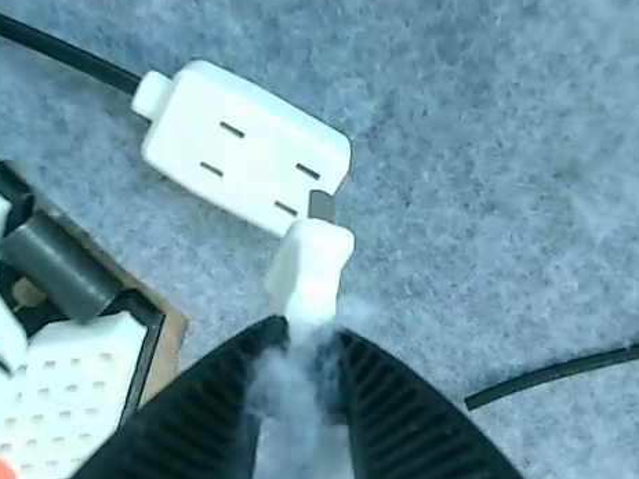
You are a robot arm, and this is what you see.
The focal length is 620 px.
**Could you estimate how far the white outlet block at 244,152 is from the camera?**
About 15.8 centimetres.

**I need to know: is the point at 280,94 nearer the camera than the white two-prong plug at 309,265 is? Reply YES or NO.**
NO.

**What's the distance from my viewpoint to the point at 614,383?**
About 20.2 centimetres.

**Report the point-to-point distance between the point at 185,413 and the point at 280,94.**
About 9.7 centimetres.

